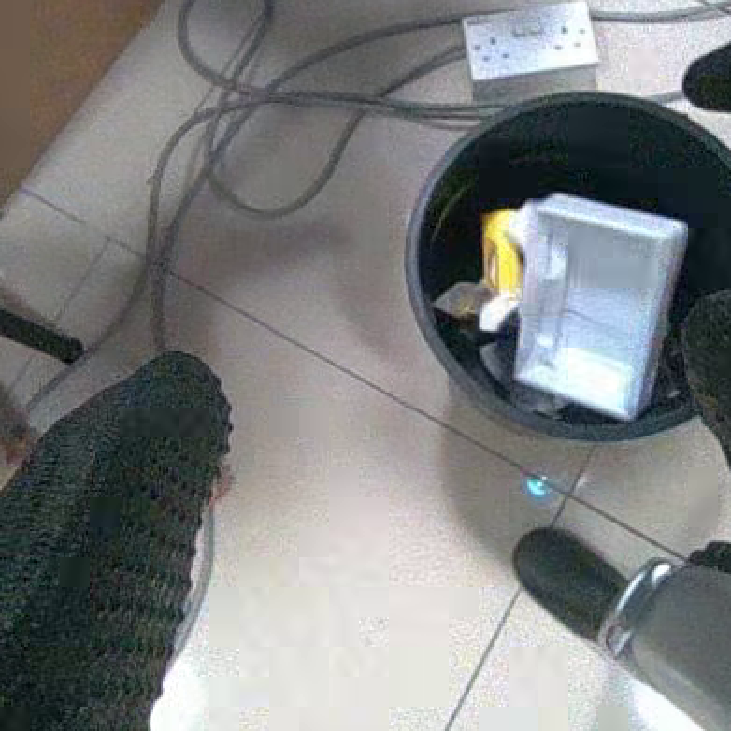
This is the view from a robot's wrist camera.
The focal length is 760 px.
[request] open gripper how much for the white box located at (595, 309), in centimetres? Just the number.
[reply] 10.4
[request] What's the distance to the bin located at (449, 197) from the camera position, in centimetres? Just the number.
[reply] 55.7
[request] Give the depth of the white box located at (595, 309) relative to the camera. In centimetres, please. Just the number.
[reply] 55.2
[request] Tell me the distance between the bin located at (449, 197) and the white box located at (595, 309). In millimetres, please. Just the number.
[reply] 133
